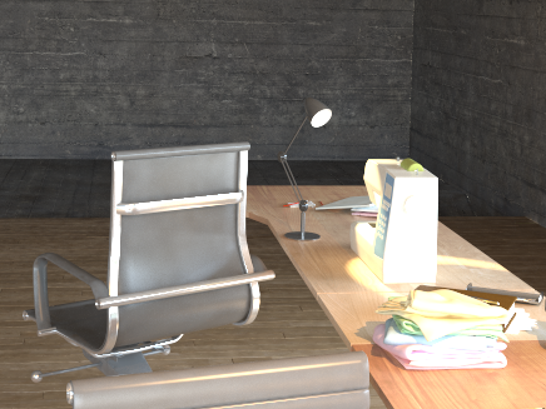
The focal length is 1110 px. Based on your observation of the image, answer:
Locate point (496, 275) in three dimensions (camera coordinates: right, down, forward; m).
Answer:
(0.57, 0.18, 2.89)

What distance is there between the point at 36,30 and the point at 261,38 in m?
2.00

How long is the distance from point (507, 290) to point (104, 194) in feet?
19.5

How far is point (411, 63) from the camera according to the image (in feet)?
33.7

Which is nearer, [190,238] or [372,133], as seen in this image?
[190,238]

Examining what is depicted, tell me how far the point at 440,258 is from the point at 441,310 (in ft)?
2.96

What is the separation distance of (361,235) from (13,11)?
7338 mm

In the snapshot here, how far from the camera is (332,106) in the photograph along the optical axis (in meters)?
10.2

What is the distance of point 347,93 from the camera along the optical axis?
1023 centimetres

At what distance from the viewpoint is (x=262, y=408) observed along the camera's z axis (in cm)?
180

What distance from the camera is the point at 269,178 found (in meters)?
9.26

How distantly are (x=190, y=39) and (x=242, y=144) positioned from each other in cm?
690

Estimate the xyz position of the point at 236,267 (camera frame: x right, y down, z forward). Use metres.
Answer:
(-0.10, 0.17, 3.25)

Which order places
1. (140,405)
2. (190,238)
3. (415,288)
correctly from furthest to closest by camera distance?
(190,238) > (415,288) > (140,405)

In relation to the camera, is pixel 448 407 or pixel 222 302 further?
pixel 222 302

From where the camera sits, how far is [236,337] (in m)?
4.80

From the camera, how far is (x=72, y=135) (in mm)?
9946

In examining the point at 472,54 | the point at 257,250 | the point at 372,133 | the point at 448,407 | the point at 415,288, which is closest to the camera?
the point at 448,407

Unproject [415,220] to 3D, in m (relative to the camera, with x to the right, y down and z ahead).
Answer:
(0.35, 0.04, 2.77)

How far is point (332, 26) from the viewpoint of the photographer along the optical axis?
10089 mm

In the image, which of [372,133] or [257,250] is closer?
[257,250]

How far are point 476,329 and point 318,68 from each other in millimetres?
8104

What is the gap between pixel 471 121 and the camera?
8581 mm
